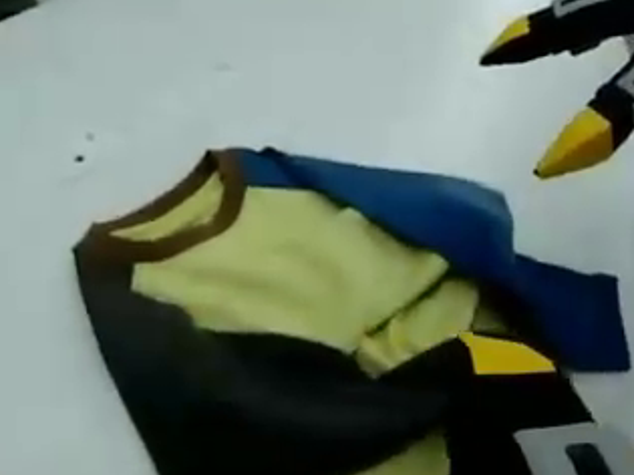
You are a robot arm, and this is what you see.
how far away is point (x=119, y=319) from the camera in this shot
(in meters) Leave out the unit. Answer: 0.249
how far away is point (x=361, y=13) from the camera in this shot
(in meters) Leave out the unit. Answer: 0.680
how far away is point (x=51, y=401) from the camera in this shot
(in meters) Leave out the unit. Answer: 0.216
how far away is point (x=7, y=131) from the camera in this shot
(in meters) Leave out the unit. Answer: 0.384
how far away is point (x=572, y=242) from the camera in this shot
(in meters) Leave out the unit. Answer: 0.347
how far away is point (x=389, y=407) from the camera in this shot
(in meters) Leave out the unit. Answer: 0.206
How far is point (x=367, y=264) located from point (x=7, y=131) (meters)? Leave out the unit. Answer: 0.416
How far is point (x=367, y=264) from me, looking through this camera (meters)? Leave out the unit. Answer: 0.301
